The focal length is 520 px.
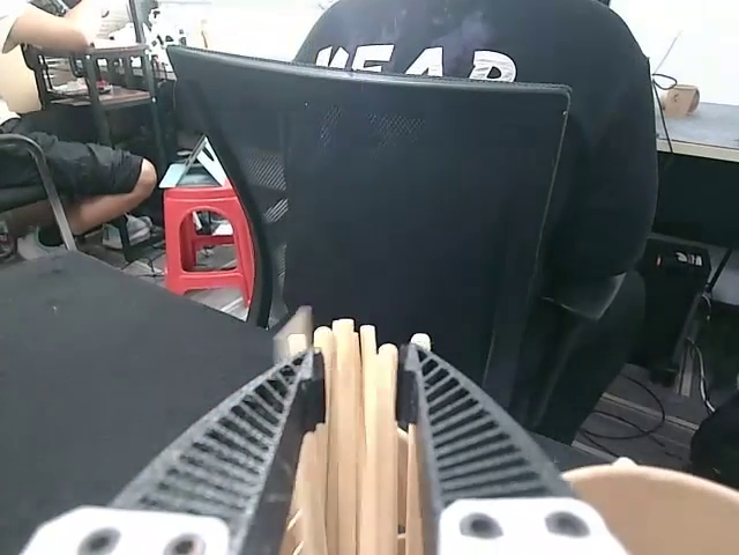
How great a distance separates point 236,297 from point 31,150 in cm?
61.7

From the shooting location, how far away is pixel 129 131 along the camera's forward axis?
1.703 m

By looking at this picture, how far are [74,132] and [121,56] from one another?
27.1 cm

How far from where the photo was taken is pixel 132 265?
169.5 centimetres

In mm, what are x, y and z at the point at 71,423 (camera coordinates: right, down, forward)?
(-201, 106, 363)

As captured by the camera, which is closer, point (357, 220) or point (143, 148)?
point (357, 220)

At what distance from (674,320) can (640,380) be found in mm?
181

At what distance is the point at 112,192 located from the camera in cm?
149.1

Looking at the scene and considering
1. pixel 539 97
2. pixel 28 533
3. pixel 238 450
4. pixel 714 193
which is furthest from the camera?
pixel 714 193

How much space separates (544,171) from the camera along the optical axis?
46.9 centimetres

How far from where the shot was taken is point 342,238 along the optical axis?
590 mm

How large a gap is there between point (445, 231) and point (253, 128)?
239mm

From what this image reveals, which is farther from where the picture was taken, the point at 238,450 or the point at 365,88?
the point at 365,88

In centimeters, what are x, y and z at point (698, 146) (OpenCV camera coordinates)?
(73.5, -27.1, 115.1)

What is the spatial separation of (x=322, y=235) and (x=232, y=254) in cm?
112.1

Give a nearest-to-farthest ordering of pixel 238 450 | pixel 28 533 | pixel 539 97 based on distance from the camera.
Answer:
pixel 238 450, pixel 28 533, pixel 539 97

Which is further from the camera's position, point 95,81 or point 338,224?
point 95,81

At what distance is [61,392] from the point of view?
0.390 metres

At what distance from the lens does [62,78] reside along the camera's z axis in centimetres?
157.5

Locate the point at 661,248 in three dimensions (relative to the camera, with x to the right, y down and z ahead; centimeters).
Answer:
(75.4, -5.6, 133.1)

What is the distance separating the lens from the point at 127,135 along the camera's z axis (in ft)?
5.566

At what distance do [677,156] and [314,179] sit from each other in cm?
108.6

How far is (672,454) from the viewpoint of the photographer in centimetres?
118.1
